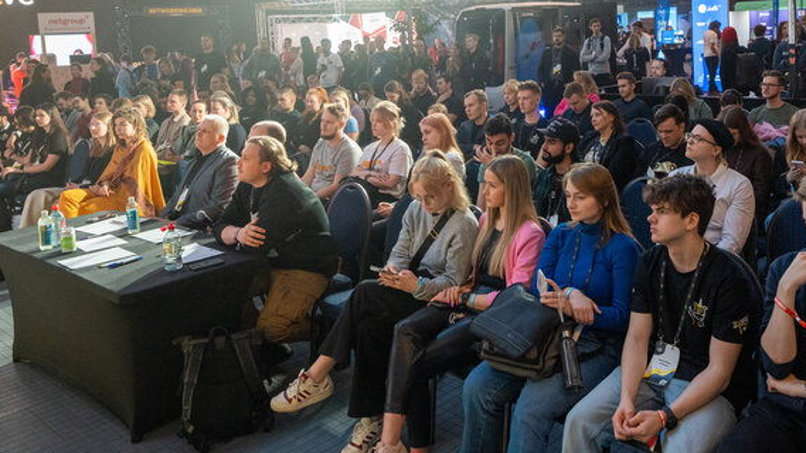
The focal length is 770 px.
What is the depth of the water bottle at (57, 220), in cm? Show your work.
Endpoints: (55, 203), (60, 241)
Real span ≈ 20.3 cm
Span in the image = √((60 - 55)² + (241 - 203)²) = 38 px
Distance = focal length · real span / span in the image = 770 · 20.3 / 38 = 411.3 cm
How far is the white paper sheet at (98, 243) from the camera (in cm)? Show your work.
Endpoints: (77, 249), (124, 239)
Real span ≈ 25.6 cm
Span in the image = √((124 - 77)² + (249 - 239)²) = 48 px
Distance = focal length · real span / span in the image = 770 · 25.6 / 48 = 410.7 cm
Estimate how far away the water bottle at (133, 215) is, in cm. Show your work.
Endpoints: (131, 196), (134, 233)
Real span ≈ 20.9 cm
Span in the image = √((134 - 131)² + (233 - 196)²) = 37 px
Distance = focal length · real span / span in the image = 770 · 20.9 / 37 = 434.9 cm
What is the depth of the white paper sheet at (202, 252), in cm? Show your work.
Endpoints: (181, 261), (222, 251)
Real span ≈ 20.5 cm
Span in the image = √((222 - 181)² + (261 - 251)²) = 42 px
Distance = focal length · real span / span in the image = 770 · 20.5 / 42 = 375.8 cm
